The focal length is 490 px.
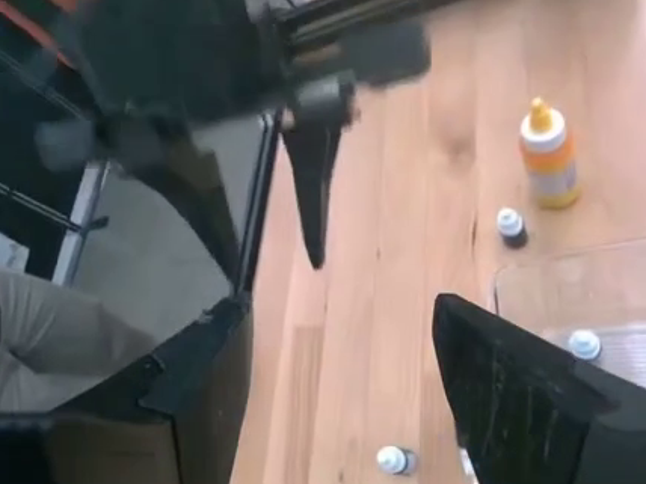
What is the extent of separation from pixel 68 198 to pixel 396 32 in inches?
81.63

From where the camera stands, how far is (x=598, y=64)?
44.2 centimetres

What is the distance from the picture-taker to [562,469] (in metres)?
0.07

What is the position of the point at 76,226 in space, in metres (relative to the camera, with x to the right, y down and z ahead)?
(-1.024, -0.063, 1.952)

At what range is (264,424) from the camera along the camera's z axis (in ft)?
1.48

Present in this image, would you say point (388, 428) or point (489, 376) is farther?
point (388, 428)

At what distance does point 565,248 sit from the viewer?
1.282 ft

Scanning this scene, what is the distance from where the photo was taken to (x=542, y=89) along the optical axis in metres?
0.46

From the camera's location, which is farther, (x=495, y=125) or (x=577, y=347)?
(x=495, y=125)

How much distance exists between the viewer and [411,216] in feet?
1.54

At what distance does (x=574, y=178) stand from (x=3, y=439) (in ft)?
1.35

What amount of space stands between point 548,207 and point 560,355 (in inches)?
14.19

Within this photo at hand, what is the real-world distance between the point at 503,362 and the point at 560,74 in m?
0.46

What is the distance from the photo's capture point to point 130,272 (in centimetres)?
181.1

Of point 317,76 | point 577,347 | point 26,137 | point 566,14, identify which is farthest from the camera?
point 26,137

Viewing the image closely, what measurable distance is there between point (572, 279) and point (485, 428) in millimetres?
336

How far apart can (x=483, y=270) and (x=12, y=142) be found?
75.65 inches

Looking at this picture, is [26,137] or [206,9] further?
[26,137]

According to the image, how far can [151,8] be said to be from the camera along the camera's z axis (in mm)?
173

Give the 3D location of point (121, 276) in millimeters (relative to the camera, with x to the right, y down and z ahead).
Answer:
(-778, 133, 1827)

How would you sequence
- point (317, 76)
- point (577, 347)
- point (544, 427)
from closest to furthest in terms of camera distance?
1. point (544, 427)
2. point (317, 76)
3. point (577, 347)

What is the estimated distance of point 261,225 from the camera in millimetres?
557

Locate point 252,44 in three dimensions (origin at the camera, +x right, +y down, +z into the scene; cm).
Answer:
(-2.8, -7.7, 18.7)
